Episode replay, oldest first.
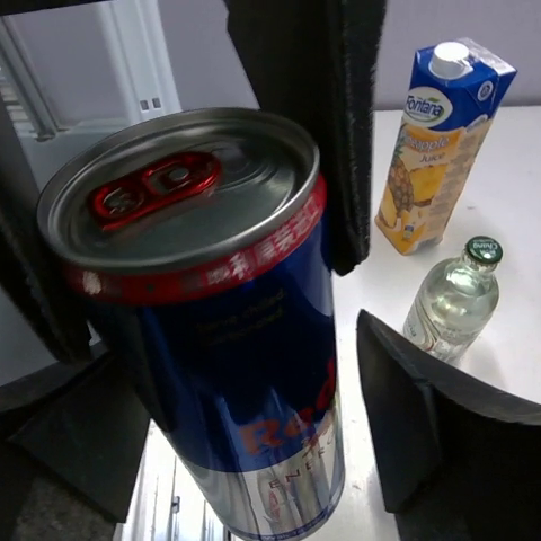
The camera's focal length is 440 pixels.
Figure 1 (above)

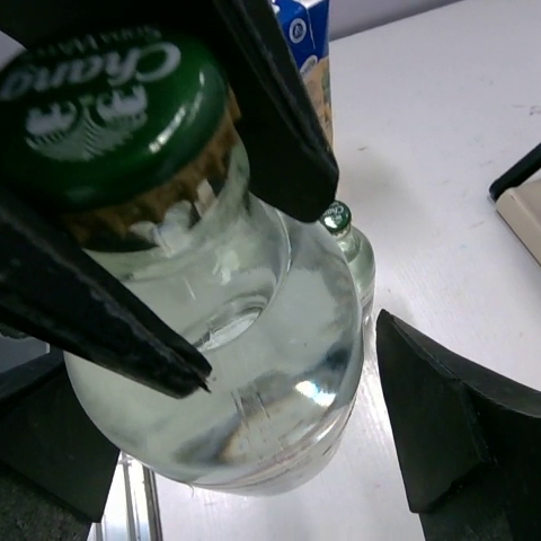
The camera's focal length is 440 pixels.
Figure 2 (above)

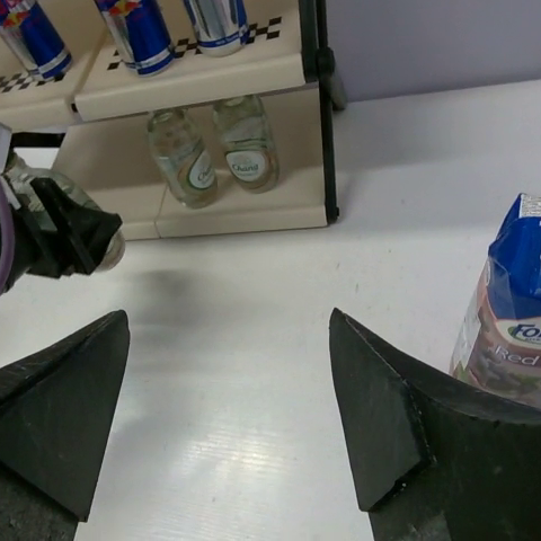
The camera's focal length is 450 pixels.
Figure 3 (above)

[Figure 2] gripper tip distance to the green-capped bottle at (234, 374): 6.9 cm
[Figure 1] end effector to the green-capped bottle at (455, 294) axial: 13.6 cm
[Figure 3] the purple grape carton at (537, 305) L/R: right
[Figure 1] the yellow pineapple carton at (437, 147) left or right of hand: right
